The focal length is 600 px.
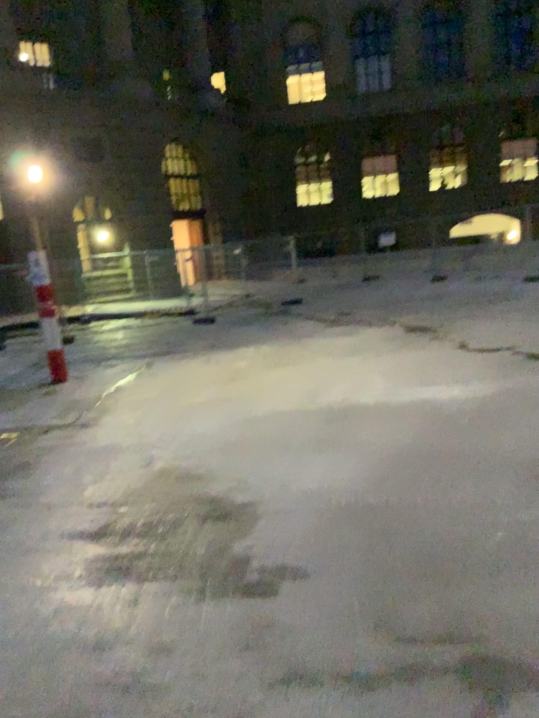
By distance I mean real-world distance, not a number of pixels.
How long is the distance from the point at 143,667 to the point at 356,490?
74.9 inches

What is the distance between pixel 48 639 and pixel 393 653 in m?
1.52

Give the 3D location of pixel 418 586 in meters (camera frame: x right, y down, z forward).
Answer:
(0.71, 1.11, 2.81)

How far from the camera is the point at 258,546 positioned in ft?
11.0

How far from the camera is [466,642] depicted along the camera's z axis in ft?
7.84

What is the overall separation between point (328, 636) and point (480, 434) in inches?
107

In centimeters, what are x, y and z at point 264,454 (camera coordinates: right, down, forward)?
(-3, 83, 481)

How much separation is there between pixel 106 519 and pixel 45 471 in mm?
1228

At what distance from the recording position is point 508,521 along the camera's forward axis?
3338 mm

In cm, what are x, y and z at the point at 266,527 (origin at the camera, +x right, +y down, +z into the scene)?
(-1, 105, 357)

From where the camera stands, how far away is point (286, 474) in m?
4.36

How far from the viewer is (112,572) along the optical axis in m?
3.23

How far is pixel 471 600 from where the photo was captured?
266 cm

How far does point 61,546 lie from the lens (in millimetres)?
3582

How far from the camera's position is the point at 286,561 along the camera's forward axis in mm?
3162

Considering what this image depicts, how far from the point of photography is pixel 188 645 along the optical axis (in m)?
2.56
